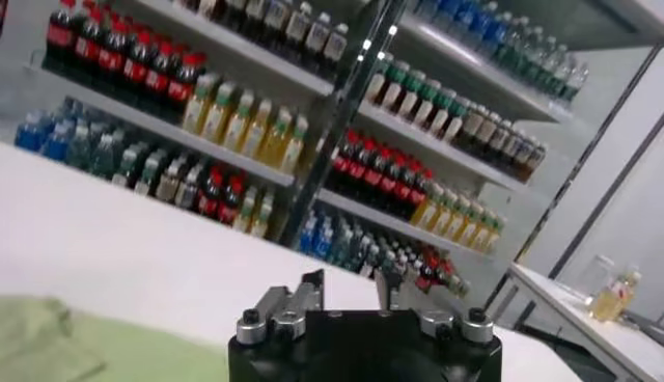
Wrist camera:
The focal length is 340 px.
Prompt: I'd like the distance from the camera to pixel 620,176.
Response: 2.28 metres

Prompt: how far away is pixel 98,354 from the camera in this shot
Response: 0.27 metres

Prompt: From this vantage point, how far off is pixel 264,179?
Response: 1.46 metres

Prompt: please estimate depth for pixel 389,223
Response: 1.39 metres

